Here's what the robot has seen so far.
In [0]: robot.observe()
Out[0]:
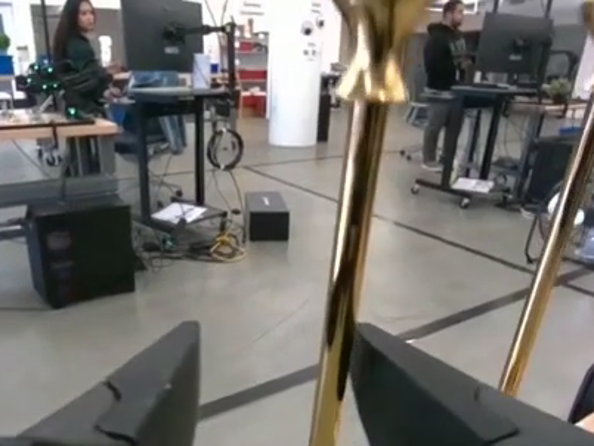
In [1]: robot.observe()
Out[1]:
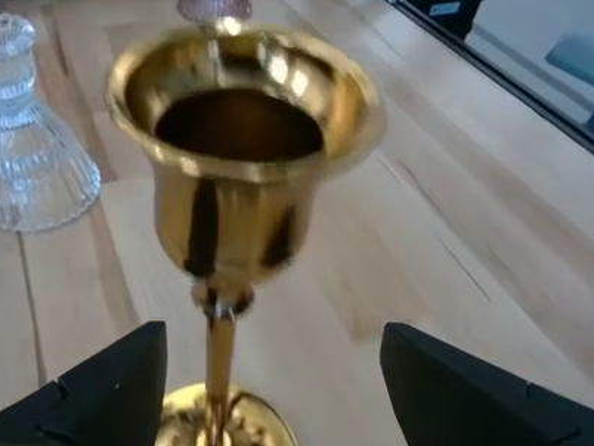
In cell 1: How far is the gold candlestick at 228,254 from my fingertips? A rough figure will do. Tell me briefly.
Something like 0.03 m.
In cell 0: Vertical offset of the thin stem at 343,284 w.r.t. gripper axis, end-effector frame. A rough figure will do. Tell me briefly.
0.02 m up relative to the gripper axis.
